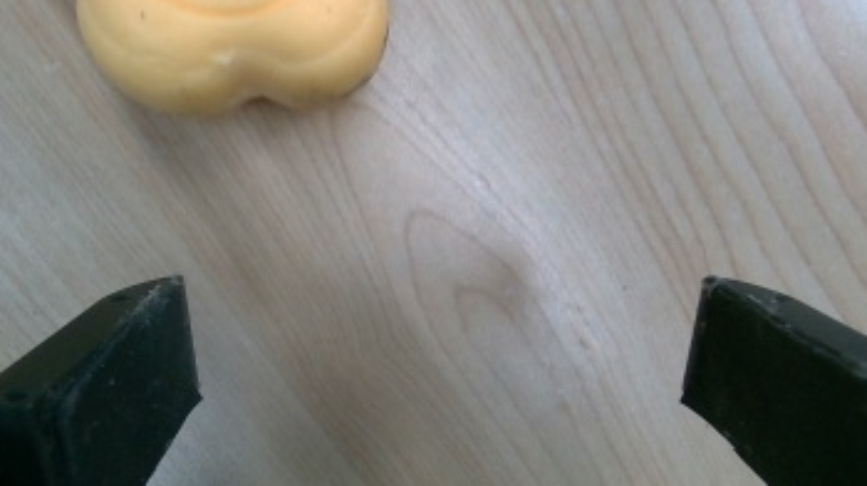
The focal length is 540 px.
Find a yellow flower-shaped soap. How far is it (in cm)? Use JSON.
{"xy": [201, 48], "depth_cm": 8.6}
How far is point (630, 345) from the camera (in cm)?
13.6
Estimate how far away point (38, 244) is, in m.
0.114
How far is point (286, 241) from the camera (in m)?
0.122
